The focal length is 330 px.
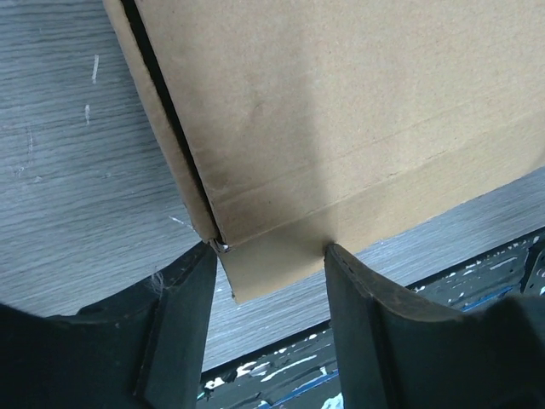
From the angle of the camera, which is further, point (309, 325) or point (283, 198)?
point (309, 325)

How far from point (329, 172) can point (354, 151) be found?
0.013 m

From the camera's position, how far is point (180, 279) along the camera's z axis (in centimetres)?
9.7

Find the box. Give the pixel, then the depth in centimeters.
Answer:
(341, 111), 11.6 centimeters

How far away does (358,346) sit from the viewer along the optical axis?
0.088 m

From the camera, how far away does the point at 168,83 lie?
0.090m

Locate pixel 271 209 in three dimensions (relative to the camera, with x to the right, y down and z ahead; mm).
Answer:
(-1, 1, 123)

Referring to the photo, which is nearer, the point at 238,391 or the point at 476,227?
the point at 238,391

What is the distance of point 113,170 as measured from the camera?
151 mm

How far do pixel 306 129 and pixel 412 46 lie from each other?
4.9cm

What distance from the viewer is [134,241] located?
17.0cm

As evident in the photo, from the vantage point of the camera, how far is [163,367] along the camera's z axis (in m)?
0.077

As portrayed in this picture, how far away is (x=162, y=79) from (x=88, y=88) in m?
0.061

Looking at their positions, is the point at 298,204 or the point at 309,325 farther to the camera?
the point at 309,325

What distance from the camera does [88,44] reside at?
12.7 centimetres

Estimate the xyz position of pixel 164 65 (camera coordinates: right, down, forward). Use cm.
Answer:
(-2.9, -3.7, 8.8)

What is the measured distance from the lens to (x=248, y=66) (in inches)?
3.81

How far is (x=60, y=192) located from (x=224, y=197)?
0.084 meters
